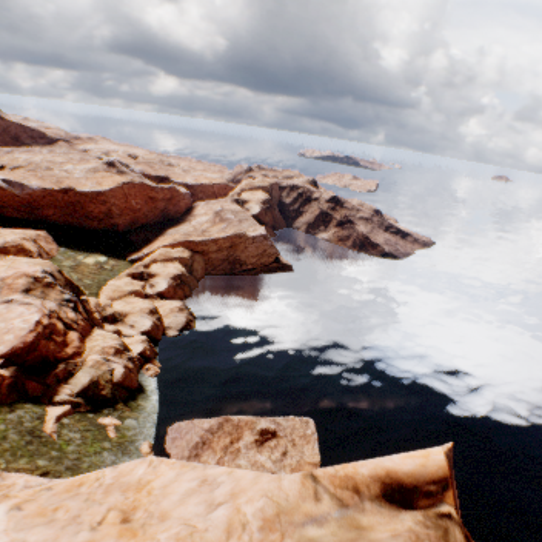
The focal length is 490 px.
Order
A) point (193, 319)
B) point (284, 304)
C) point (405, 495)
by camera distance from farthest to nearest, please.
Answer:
point (284, 304), point (193, 319), point (405, 495)

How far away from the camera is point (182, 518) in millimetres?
10671

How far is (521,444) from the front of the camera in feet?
152

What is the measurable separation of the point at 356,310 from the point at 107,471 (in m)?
65.7

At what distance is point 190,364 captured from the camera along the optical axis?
55371mm

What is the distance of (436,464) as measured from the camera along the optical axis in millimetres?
13333

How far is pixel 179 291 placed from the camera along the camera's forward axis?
233 ft

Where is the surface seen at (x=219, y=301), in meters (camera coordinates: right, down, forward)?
(-7.26, 4.93, 73.52)

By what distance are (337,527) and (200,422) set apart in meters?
34.0

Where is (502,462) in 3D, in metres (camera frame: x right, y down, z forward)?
(22.14, 18.40, 43.20)

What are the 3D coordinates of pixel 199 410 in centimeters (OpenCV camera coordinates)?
(-676, 1372, 4720)

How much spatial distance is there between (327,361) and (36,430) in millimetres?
32345

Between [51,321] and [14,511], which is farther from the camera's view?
[51,321]

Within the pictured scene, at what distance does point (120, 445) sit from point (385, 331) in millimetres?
41308

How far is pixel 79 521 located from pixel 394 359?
54799 mm

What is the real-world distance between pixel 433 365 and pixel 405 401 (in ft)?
35.3

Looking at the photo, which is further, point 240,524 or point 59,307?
point 59,307

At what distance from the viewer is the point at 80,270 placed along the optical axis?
71109 millimetres

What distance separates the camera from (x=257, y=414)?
4727cm

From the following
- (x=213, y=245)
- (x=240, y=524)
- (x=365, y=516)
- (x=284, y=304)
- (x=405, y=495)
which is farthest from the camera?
(x=213, y=245)

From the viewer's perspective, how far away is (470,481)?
40.4 metres

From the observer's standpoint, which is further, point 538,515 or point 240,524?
point 538,515

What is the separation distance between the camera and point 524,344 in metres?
70.3
